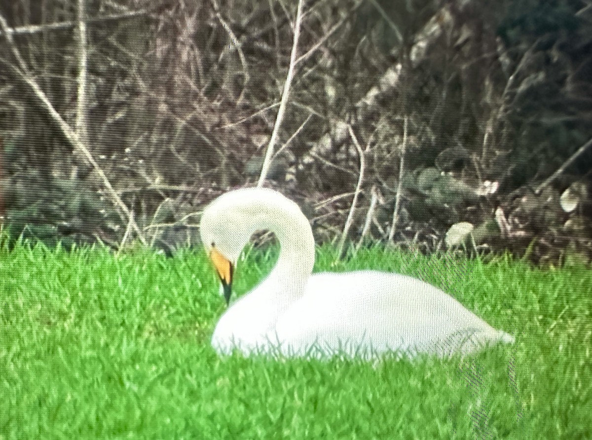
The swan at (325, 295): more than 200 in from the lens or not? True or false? false
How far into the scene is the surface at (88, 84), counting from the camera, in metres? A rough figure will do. ~2.34 m
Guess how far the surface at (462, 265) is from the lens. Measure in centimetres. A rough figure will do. ~247 cm
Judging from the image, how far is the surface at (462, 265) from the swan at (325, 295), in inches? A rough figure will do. ~14 in
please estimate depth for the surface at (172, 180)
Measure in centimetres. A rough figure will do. ~240 cm
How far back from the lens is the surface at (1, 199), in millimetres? ~2350 mm
